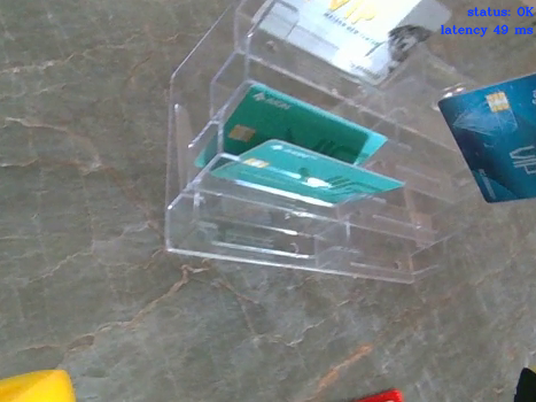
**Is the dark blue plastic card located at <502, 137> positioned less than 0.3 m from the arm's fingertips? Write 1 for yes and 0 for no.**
1

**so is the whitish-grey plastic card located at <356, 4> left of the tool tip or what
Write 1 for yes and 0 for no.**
0

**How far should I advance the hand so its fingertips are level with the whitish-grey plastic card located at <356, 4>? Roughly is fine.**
0.16 m

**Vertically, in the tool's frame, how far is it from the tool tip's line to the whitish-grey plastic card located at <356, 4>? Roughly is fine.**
up by 0.07 m

